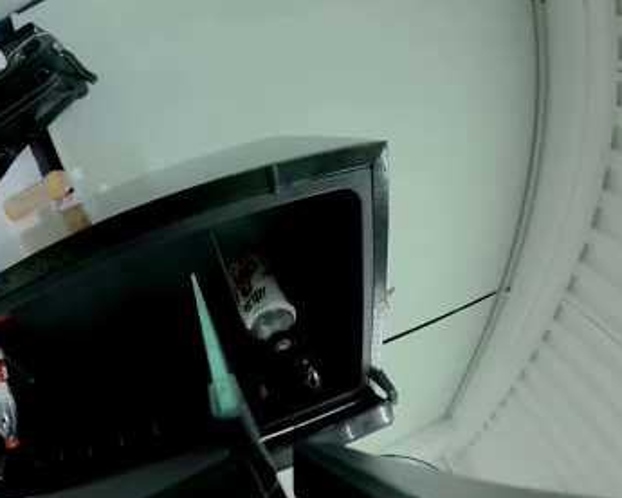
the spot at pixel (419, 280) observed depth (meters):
1.4
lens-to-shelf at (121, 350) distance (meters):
0.5
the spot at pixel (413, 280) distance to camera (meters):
1.4
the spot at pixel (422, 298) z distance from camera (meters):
1.5
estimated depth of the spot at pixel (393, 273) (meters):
1.3
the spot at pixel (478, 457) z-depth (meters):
2.6
